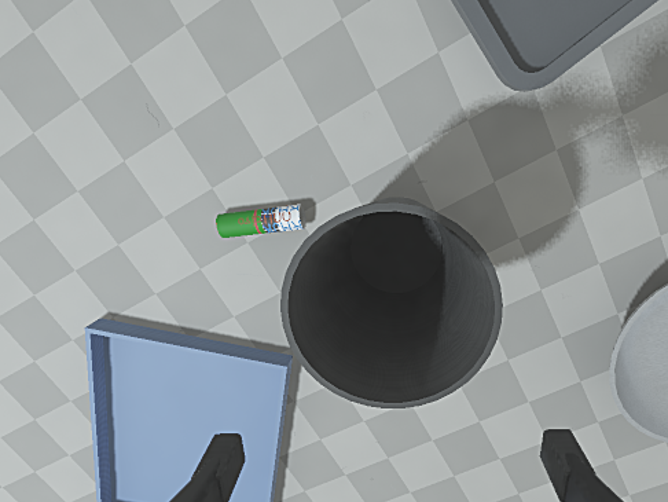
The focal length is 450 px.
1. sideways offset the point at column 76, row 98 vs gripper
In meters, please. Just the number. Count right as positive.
-0.175
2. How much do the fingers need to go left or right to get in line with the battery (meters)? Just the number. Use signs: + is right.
-0.074
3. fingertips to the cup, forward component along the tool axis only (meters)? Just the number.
0.153
